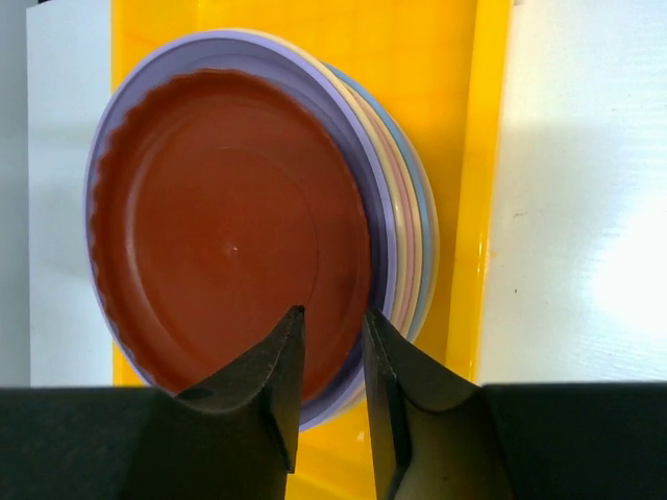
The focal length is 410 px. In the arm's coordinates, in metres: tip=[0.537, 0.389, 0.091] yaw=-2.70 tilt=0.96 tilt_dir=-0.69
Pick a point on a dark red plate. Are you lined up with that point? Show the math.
Dark red plate: at (227, 221)
Where the gripper would land if lowered vertically: (424, 289)
Gap right in the picture ≈ -0.078 m
Gap up in the picture ≈ 0.038 m
Picture right, in the arm's axes = (cos(yaw), sin(yaw)) = (cos(-2.70), sin(-2.70)) = (-0.904, -0.427)
Picture up, in the arm's axes = (-sin(yaw), cos(yaw)) = (0.427, -0.904)
Move = gap right × picture right + gap up × picture up = -0.078 × (-0.904, -0.427) + 0.038 × (0.427, -0.904) = (0.087, -0.001) m
Target = tip + move = (0.537, 0.389) + (0.087, -0.001) = (0.624, 0.388) m
Distance to move = √(0.087² + (-0.001)²) = 0.087 m
Lined up (within 0.02 m)? 0.087 ≥ 0.02, so no
